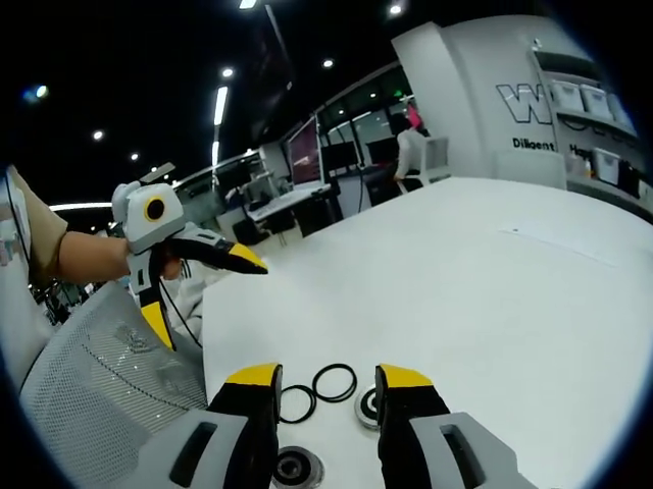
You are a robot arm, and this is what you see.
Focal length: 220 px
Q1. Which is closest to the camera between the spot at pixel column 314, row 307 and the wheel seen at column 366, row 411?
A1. The wheel seen at column 366, row 411.

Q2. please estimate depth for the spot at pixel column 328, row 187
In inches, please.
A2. Approx. 25.6 inches.

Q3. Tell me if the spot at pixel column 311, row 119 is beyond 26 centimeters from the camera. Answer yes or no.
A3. Yes.

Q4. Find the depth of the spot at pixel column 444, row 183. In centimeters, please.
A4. Approx. 81.6 centimeters.

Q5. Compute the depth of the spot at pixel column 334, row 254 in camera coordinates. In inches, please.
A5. Approx. 18.0 inches.

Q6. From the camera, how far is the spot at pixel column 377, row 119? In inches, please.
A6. Approx. 117.9 inches.

